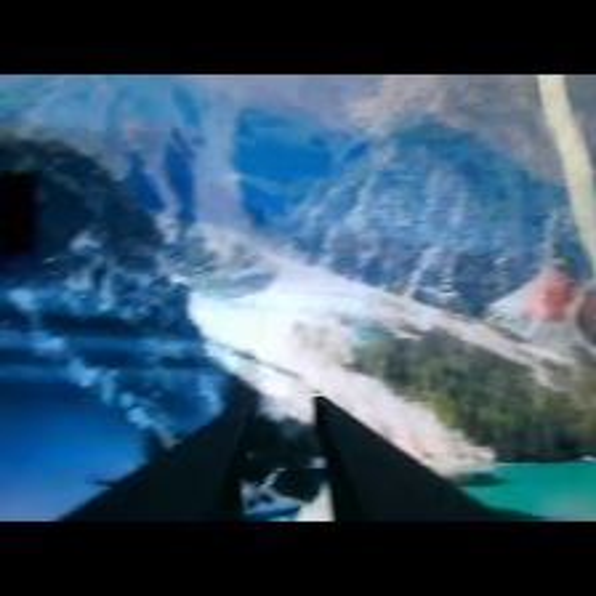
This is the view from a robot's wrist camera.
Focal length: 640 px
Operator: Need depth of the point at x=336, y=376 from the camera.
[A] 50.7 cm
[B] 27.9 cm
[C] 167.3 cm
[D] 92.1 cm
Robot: A
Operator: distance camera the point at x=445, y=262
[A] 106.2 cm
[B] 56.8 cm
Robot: B
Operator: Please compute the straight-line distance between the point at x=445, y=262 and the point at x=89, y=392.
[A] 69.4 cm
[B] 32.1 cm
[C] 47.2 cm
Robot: B
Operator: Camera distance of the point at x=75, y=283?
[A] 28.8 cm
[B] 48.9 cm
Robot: B
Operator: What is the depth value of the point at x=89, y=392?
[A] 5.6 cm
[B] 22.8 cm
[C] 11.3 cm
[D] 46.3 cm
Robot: D
